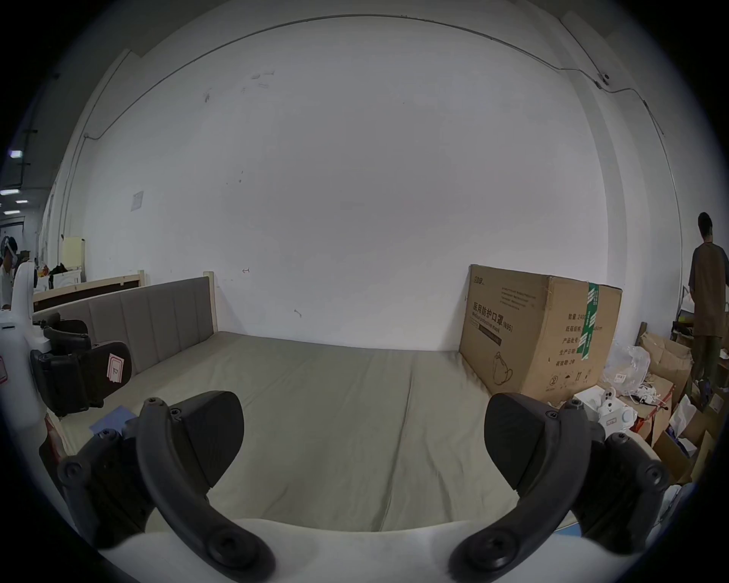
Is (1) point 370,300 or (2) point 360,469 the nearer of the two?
(2) point 360,469

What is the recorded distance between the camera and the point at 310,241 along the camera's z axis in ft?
3.58

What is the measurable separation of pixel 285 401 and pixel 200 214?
1.29m

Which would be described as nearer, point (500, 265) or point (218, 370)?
point (218, 370)

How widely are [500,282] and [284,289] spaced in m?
1.07

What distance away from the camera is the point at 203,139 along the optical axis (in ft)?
3.30

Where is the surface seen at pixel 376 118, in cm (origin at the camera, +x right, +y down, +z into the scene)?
(6.6, -97.6, 95.5)

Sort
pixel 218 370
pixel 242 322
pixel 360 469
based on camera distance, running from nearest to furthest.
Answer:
1. pixel 360 469
2. pixel 218 370
3. pixel 242 322

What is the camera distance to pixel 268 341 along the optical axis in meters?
1.13

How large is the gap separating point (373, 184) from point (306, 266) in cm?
55.8

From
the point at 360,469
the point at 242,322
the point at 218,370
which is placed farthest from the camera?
the point at 242,322

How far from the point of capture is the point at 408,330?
1141 mm

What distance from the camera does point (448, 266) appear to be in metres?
1.07

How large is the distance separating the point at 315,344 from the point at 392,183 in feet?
3.13

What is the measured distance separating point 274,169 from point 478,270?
124.4 cm

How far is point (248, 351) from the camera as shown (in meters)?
0.97

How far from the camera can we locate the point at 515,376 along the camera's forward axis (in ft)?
1.95

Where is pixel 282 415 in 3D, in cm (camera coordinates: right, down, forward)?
(-25.6, 38.4, 56.9)

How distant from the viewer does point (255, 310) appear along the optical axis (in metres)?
1.18

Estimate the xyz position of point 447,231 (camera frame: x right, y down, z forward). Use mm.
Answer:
(431, -316, 1044)

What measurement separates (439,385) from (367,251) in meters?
0.72

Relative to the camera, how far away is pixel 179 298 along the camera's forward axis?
851 mm

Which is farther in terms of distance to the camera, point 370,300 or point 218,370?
point 370,300
